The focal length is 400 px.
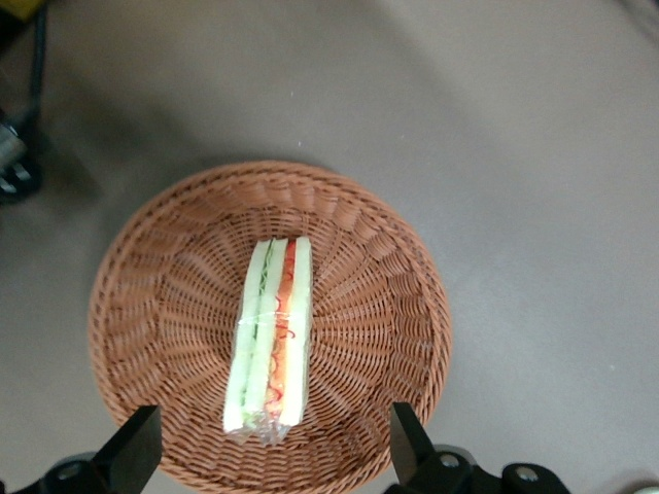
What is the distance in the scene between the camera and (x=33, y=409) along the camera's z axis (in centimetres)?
38.2

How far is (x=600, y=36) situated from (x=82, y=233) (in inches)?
19.22

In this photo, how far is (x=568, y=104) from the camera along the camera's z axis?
35.1cm

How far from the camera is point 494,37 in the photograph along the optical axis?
0.343 meters

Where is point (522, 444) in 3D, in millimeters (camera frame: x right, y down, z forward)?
(190, 192, 397)

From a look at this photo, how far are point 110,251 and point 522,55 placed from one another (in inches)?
14.92

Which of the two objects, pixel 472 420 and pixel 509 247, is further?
pixel 472 420

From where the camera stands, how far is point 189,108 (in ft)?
1.133

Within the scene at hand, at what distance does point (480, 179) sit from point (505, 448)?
0.267 meters

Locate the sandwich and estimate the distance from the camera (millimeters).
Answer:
[272, 333], 274 millimeters

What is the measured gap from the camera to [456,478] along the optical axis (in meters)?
0.098

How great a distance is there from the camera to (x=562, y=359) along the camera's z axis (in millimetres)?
385

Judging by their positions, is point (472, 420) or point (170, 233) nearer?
point (170, 233)

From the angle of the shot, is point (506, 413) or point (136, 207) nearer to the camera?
point (136, 207)

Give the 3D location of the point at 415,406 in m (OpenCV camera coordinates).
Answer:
(0.069, 0.128, 0.330)

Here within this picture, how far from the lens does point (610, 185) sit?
362 millimetres

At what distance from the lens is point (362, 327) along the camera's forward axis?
35.8 cm

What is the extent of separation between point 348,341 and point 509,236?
0.176m
